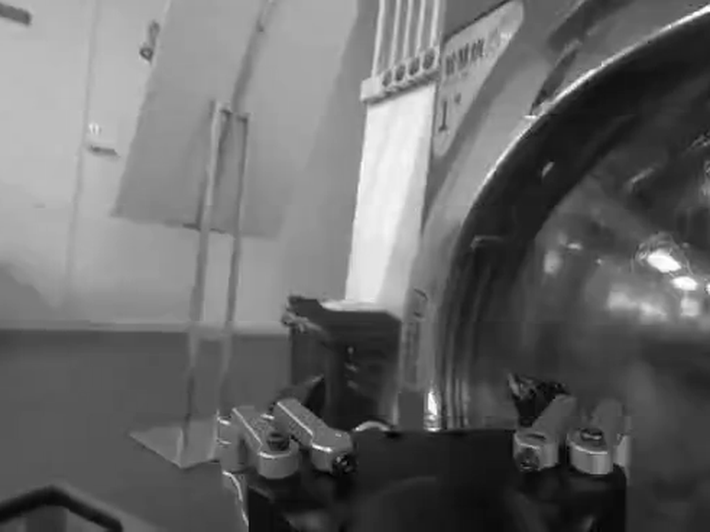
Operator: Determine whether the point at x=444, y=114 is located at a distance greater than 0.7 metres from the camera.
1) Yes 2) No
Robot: 2)
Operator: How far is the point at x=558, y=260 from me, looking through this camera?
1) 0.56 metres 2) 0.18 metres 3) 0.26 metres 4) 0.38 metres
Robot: 4)
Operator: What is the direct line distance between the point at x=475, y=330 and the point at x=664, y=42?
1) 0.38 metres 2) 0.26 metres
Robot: 2)
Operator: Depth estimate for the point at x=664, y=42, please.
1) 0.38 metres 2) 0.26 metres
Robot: 2)
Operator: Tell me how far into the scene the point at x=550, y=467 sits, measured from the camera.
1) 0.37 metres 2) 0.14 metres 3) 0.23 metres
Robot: 2)
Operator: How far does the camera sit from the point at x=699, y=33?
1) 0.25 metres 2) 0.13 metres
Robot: 1)
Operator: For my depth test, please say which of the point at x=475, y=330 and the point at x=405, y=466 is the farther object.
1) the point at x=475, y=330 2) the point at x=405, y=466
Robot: 1)
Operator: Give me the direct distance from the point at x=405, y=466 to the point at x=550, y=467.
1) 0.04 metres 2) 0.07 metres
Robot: 1)
